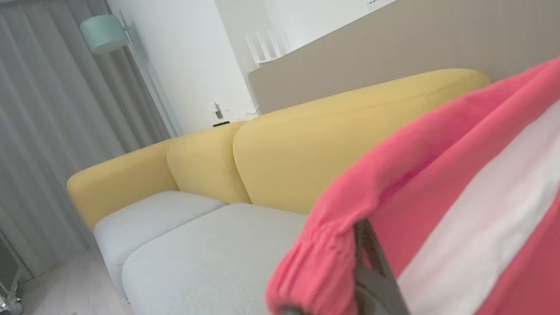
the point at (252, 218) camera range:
1.28m
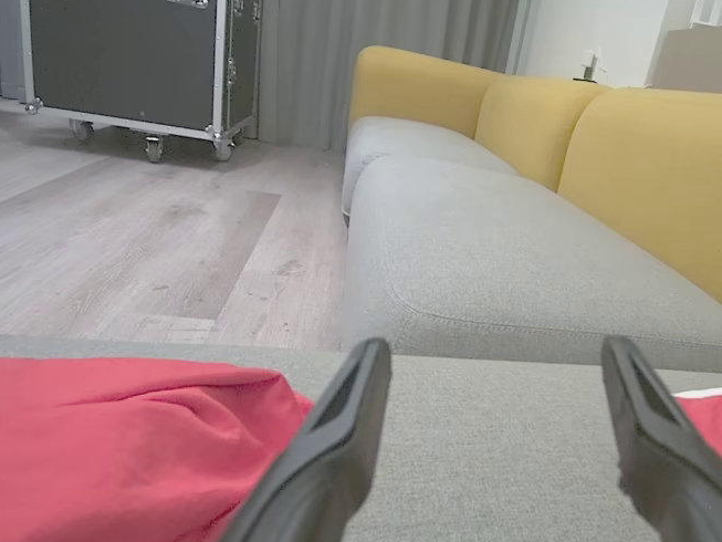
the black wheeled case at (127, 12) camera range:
2.36m
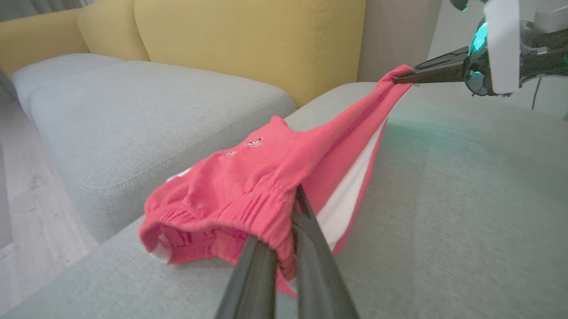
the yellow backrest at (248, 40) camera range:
0.69m
